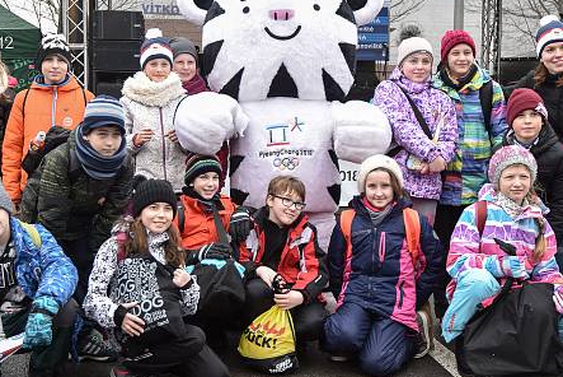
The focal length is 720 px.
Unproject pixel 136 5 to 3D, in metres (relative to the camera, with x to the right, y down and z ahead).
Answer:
(-5.01, -6.31, 24.62)

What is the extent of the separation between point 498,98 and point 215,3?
1.85 metres

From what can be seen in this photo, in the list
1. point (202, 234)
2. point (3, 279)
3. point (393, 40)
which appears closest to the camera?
point (3, 279)

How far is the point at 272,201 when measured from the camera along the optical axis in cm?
391

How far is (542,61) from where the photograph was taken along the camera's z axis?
4440mm

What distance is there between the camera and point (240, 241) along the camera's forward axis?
392 cm

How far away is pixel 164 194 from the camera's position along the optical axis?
3460 millimetres

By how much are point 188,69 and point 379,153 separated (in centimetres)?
155

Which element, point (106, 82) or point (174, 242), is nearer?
point (174, 242)

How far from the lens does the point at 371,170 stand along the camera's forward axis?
12.9 feet

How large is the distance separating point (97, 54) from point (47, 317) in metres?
7.28

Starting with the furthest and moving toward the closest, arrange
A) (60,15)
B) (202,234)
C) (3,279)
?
(60,15) → (202,234) → (3,279)

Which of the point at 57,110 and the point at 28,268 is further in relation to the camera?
the point at 57,110

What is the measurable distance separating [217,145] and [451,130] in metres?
1.38

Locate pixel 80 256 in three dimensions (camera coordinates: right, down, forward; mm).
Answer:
(-1118, 378, 3994)

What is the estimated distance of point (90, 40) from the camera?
1039cm

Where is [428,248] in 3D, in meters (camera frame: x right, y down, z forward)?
(0.81, 0.33, 4.01)

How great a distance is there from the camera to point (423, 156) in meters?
4.19

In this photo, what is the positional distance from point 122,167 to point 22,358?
1.22m

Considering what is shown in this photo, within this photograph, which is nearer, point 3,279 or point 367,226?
point 3,279

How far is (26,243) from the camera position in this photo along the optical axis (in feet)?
10.9

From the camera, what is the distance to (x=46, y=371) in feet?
11.0

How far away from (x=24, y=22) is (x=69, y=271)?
25.5 ft
